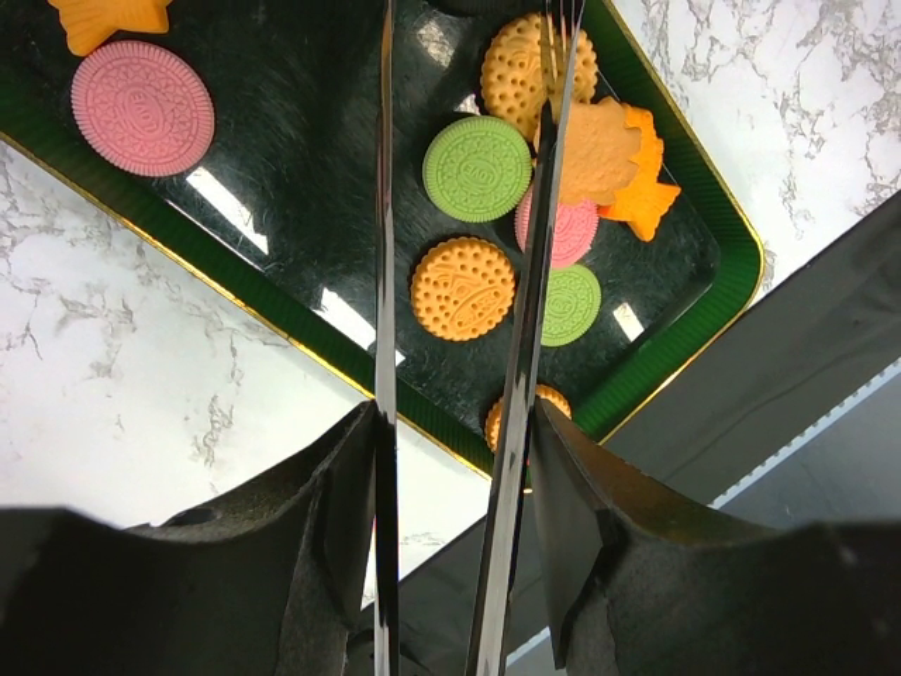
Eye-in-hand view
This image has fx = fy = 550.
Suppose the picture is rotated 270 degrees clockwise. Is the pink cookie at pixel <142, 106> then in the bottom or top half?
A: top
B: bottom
B
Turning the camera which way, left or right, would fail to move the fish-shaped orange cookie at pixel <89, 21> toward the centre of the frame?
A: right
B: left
A
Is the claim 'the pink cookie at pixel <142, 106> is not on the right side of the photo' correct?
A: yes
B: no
A
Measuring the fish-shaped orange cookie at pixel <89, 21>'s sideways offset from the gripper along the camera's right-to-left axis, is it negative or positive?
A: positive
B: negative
A
